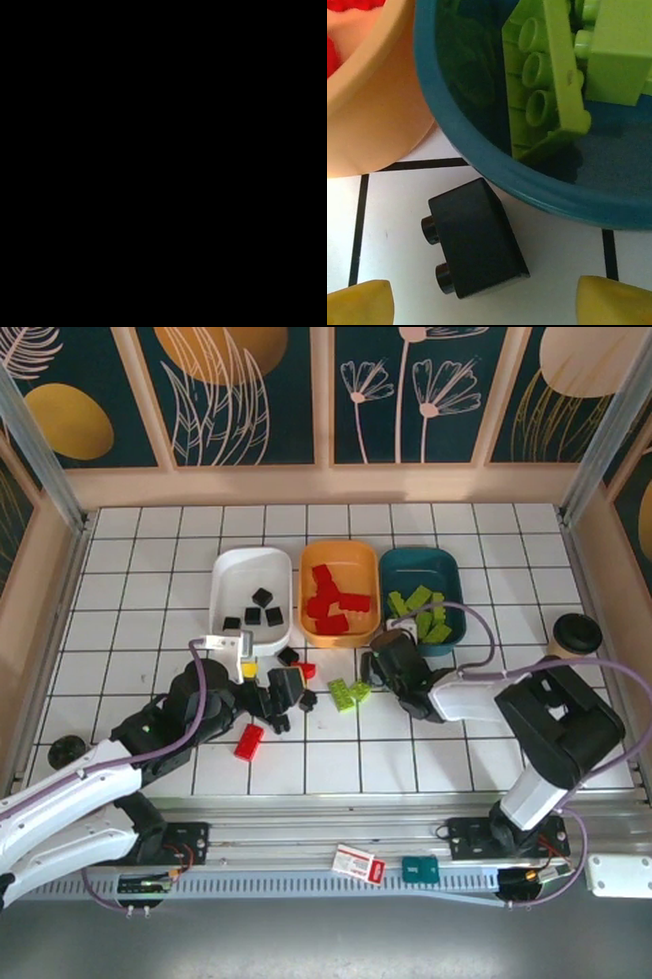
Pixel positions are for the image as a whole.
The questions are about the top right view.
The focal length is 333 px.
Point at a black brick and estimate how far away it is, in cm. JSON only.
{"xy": [474, 238], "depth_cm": 10.7}
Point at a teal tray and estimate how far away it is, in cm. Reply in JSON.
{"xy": [459, 78], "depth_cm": 9.2}
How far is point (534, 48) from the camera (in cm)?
12.3
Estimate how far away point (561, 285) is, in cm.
11.6
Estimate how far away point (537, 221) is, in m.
0.125
